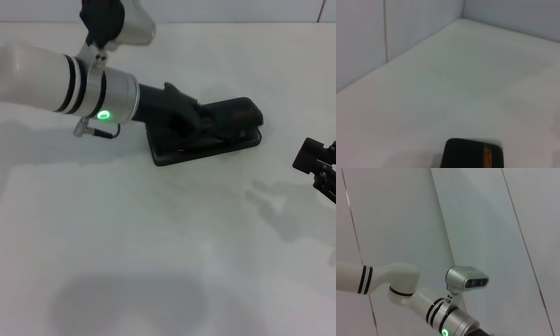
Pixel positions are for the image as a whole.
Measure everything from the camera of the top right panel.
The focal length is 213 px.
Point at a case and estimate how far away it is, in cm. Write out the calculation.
Location: (469, 154)
Edge pixels: (443, 153), (503, 153)
Size in the image = 503 - 443 = 60 px
True size ~ 6.9 cm
Distance from the camera = focal length * true size / size in the image = 213 * 6.9 / 60 = 24.5 cm
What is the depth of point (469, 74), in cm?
39.2
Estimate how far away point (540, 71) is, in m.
0.43
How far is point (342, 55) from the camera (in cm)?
29.7
